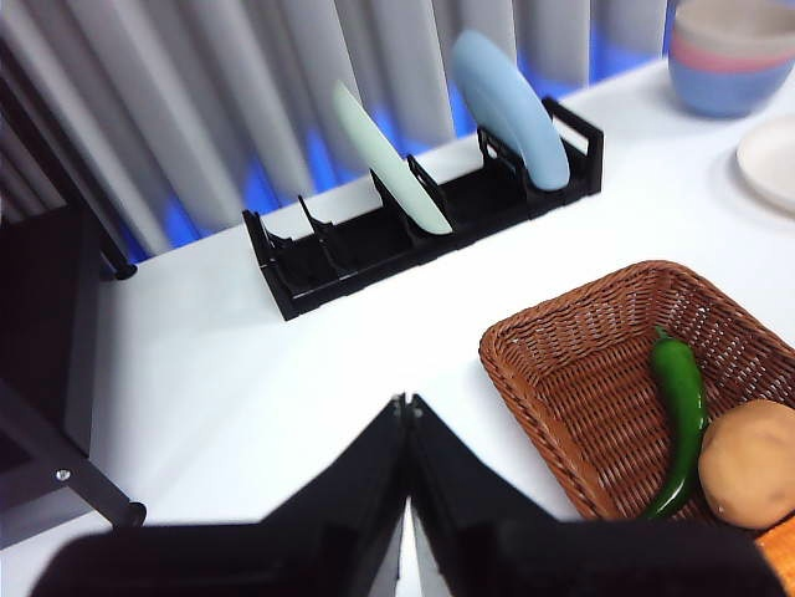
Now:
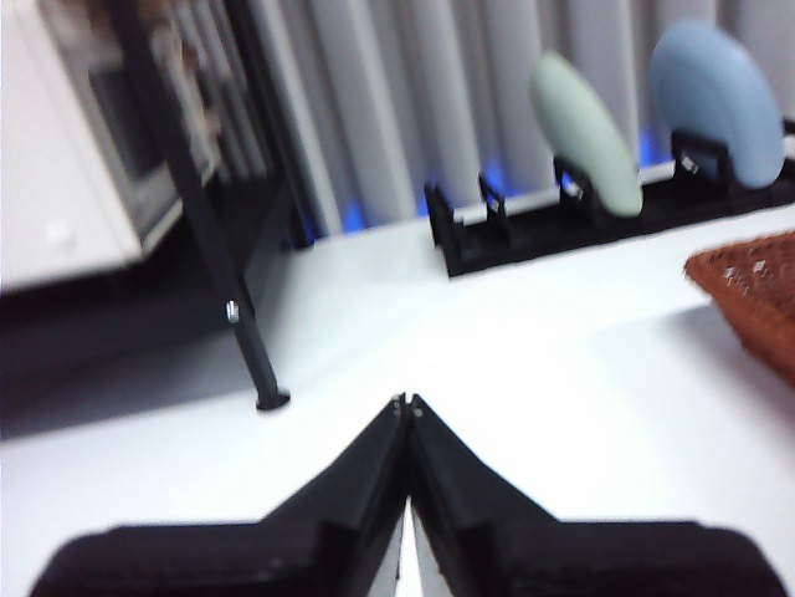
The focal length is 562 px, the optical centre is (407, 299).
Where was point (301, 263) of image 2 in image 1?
[127, 295]
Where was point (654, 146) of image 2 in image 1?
[468, 112]
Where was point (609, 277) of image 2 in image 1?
[429, 309]
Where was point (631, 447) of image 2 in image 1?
hidden
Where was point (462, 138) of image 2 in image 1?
[276, 134]
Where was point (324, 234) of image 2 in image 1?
[147, 256]
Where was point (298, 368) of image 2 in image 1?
[148, 463]
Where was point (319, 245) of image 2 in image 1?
[144, 269]
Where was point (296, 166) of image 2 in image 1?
[95, 189]
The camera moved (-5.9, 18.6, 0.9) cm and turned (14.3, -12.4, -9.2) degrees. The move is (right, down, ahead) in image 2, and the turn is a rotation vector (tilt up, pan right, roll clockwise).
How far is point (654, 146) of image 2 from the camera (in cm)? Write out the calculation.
Match in image 1: (468, 112)
Lens distortion: small
Corrected for the turn = (468, 112) rotated by (-14.3, 12.4, 9.2) degrees = (609, 275)
Disparity in y = 275 - 146 = 129 px
Pixels from centre = 275 - 299 = -24 px
Depth = (focal length * move down - pixels from centre * move ahead) / disparity = (562 * 18.6 - (-24) * 0.9) / 129 = (10453.2 - (-21.6)) / 129 = 10474.8 / 129 = 81.2 cm
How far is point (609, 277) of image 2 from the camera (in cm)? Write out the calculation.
Match in image 1: (429, 309)
Lens distortion: small
Corrected for the turn = (429, 309) rotated by (-14.3, 12.4, 9.2) degrees = (543, 470)
Disparity in y = 470 - 277 = 193 px
Pixels from centre = 470 - 299 = 171 px
Depth = (focal length * move down - pixels from centre * move ahead) / disparity = (562 * 18.6 - 171 * 0.9) / 193 = (10453.2 - 153.9) / 193 = 10299.3 / 193 = 53.4 cm
